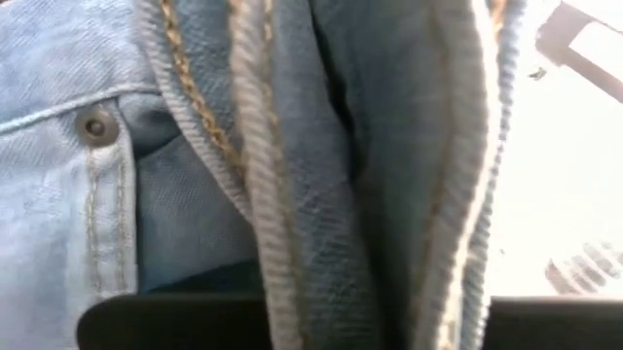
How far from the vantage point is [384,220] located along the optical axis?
0.204 feet

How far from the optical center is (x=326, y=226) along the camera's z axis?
6.0 cm

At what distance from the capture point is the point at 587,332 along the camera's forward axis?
3.5 centimetres

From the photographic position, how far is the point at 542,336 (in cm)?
3.5

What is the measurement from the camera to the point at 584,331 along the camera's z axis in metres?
0.035

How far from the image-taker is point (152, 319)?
3.4 cm

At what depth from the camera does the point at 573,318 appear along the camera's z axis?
35 millimetres

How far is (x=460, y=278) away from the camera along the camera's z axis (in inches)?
2.06

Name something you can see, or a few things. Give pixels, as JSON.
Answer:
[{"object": "rivet", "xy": [94, 123]}]
